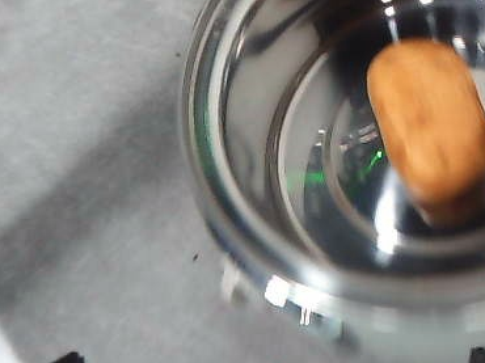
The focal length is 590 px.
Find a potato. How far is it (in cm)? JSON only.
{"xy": [430, 125], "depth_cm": 29.1}
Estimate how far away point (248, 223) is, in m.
0.275
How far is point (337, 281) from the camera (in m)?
0.249
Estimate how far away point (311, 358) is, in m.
0.374
